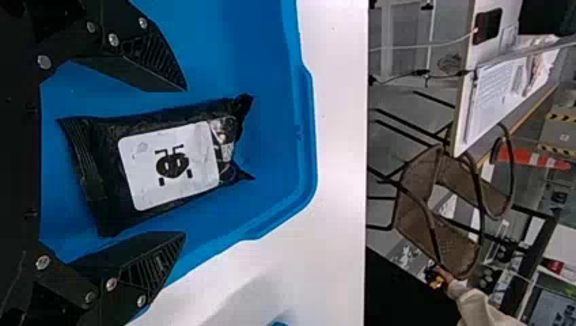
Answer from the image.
Question: For a two-finger grasp, how wide is the white label? (in inches) Just the number.
Answer: 2.6

Question: What depth would a depth sensor at the camera report for the white label? (in inches) Just the number.
Answer: 8.1

